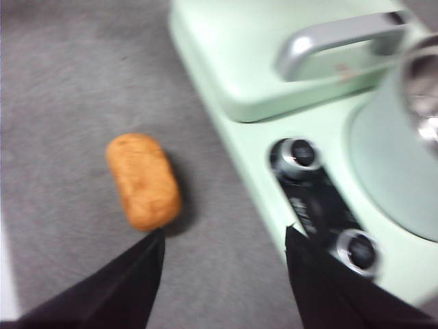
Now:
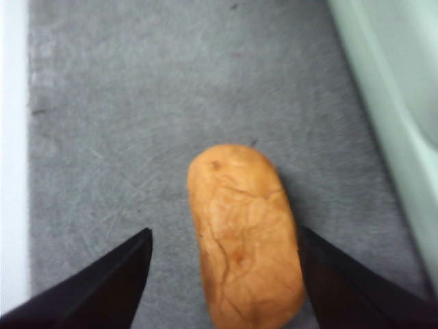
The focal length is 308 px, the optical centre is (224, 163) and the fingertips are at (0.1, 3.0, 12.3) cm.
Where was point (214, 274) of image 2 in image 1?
[127, 193]
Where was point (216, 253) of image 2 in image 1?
[127, 182]
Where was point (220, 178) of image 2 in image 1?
[125, 147]
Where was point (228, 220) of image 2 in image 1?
[131, 166]
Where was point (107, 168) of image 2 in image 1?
[51, 163]
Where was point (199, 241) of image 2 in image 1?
[117, 180]
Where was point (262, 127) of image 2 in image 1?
[151, 127]
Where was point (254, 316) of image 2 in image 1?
[151, 208]
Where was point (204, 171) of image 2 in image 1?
[115, 146]
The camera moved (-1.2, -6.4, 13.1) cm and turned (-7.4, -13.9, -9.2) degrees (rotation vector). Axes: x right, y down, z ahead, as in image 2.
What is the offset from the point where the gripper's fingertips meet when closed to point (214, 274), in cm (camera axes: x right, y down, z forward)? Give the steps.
Match in image 1: (127, 193)
Lens distortion: small
With the camera's turn undone = (127, 193) rotated by (7.4, 13.9, 9.2) degrees = (204, 143)
Shift in y = 143 − 274 = -131 px
Pixels from centre = 143 − 163 = -20 px
Depth = (focal length × move down − pixels from centre × move ahead) / shift = (308 × (-6.4) − (-20) × 13.1) / (-131) = (-1971.2 − (-262)) / (-131) = -1709.2 / (-131) = 13.0 cm
Right of the camera = (x − centre x) × depth / focal length = (214 − 224) × 13.0 / 308 = -0.4 cm
Down from the camera = (y − centre y) × depth / focal length = (274 − 163) × 13.0 / 308 = 4.7 cm
Offset = (right, down, depth) − fingertips = (-0.4, 4.7, 13.0) − (0.1, 3.0, 12.3) = (-0.5, 1.7, 0.7) cm
If I closed now, would that point be between the fingertips? no
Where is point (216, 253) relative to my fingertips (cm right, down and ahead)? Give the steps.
Match in image 1: (127, 182)
Lens distortion: small
With the camera's turn undone = (127, 182) rotated by (7.4, 13.9, 9.2) degrees = (206, 133)
Shift in y = 133 − 253 = -120 px
Pixels from centre = 133 − 163 = -30 px
Depth = (focal length × move down − pixels from centre × move ahead) / shift = (308 × (-6.4) − (-30) × 13.1) / (-120) = (-1971.2 − (-393)) / (-120) = -1578.2 / (-120) = 13.2 cm
Right of the camera = (x − centre x) × depth / focal length = (216 − 224) × 13.2 / 308 = -0.3 cm
Down from the camera = (y − centre y) × depth / focal length = (253 − 163) × 13.2 / 308 = 3.9 cm
Offset = (right, down, depth) − fingertips = (-0.3, 3.9, 13.2) − (0.1, 3.0, 12.3) = (-0.4, 0.9, 0.9) cm
If I closed now, would that point be between the fingertips? maybe
